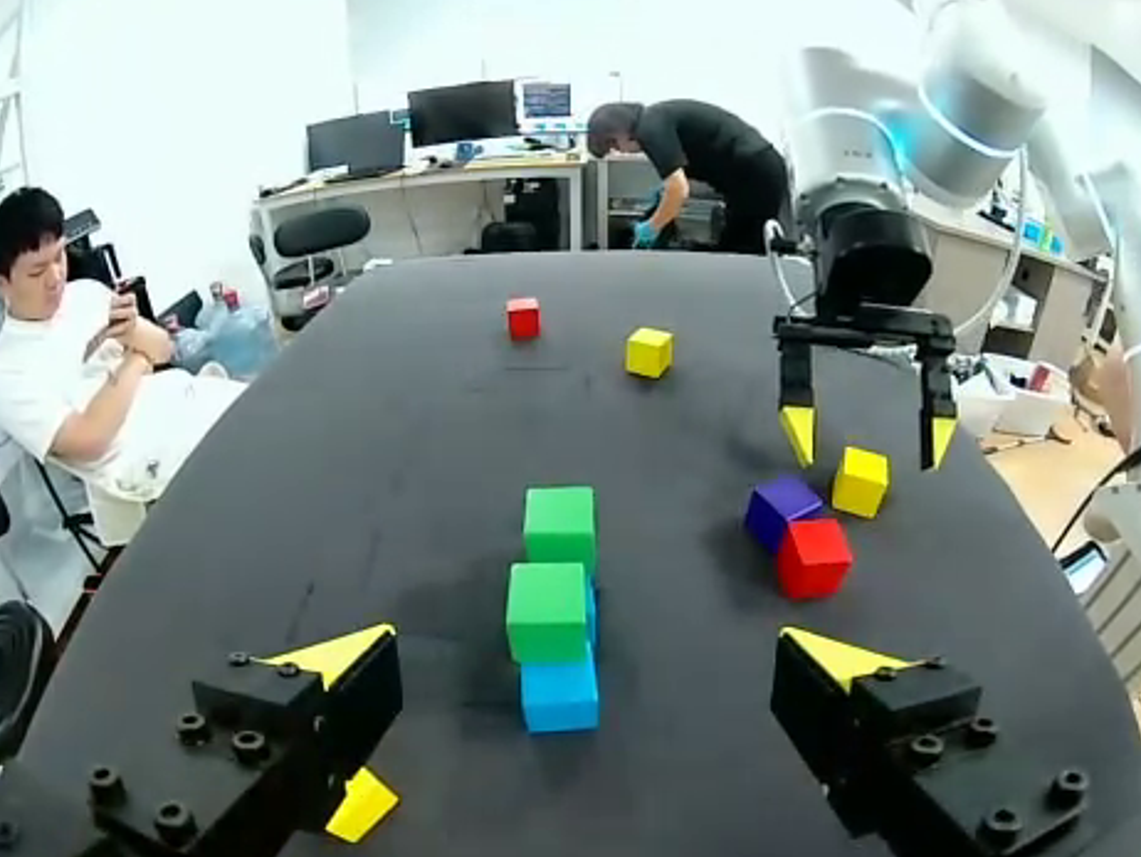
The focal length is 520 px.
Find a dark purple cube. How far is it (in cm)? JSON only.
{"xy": [784, 502], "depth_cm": 27.2}
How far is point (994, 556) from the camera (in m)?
0.263
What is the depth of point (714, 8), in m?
2.209
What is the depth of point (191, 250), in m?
1.869
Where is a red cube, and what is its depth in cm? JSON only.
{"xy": [816, 556], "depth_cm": 24.0}
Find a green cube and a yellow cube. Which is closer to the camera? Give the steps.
Green cube: at (547, 596), depth ≈ 19.2 cm
Yellow cube: at (865, 470), depth ≈ 29.3 cm
Compare the depths: 19.2 < 29.3
Answer: green cube
